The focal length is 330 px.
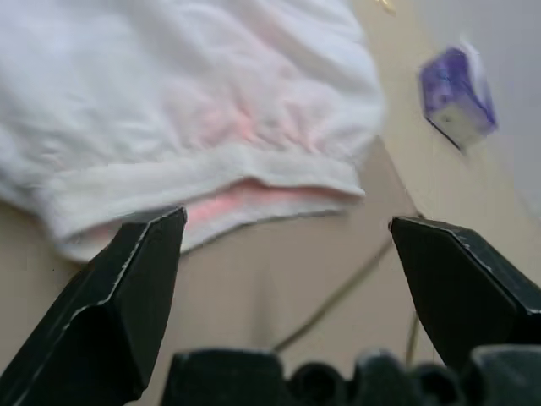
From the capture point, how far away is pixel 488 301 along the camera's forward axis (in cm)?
6.2

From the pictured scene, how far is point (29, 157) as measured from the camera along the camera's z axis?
127 mm

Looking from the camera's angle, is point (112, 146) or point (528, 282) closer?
point (528, 282)

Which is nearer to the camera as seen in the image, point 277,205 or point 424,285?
point 424,285

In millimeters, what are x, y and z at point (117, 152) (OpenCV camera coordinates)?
(-70, -24, 157)

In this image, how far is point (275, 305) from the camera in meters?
0.206

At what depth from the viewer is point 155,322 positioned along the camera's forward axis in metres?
0.072

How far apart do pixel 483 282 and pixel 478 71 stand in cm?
55.8

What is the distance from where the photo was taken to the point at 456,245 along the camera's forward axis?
0.070m

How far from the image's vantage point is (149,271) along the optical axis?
2.71 inches

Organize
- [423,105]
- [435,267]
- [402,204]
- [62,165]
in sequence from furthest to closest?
[423,105]
[402,204]
[62,165]
[435,267]

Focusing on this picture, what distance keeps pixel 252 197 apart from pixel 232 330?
7.9 cm

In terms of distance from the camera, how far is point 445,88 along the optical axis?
0.503 metres

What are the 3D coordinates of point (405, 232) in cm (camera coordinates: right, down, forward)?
(4.0, 0.8, 9.5)

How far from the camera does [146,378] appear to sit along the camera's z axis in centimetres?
6.6

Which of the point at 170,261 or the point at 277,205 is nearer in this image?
the point at 170,261

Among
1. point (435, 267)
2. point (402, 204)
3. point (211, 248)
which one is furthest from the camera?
point (402, 204)

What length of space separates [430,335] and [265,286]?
134 millimetres

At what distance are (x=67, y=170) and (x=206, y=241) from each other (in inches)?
3.26

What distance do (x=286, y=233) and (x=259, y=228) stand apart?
0.073 ft

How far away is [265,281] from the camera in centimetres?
20.8

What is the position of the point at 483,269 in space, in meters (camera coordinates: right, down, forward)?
(0.042, 0.013, 0.064)

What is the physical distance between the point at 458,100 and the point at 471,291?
49.6 centimetres
